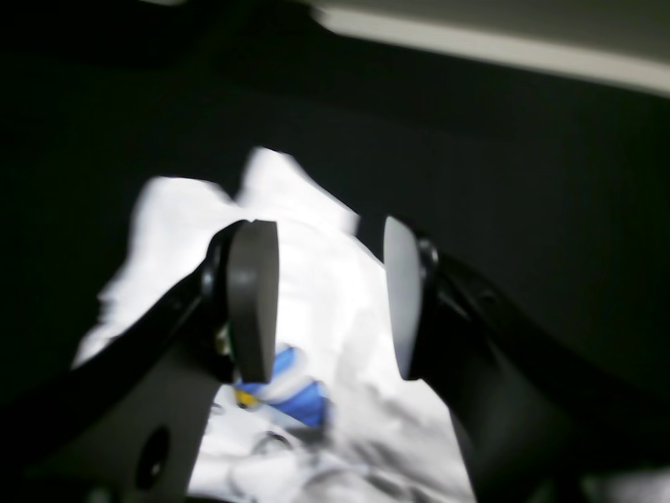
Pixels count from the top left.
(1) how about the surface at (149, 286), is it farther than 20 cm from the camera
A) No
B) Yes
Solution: B)
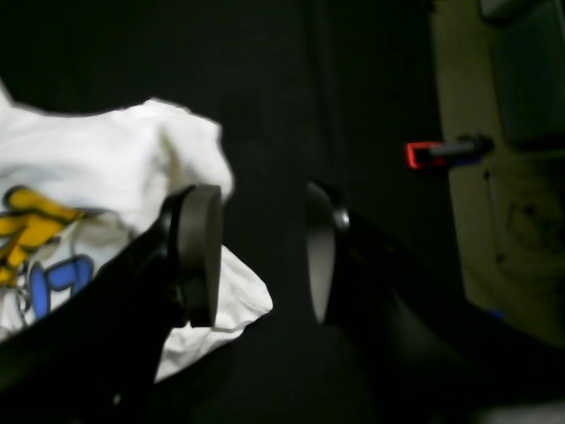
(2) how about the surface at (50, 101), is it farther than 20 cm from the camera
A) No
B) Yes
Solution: B)
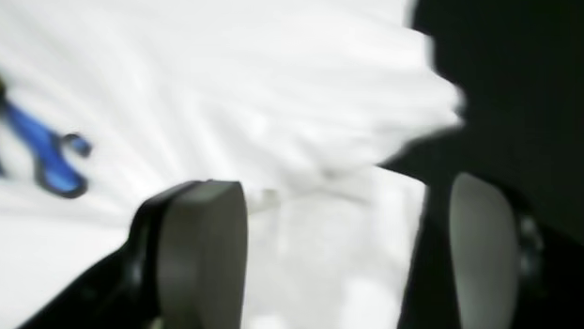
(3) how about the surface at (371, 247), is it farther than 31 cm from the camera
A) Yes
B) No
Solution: B)
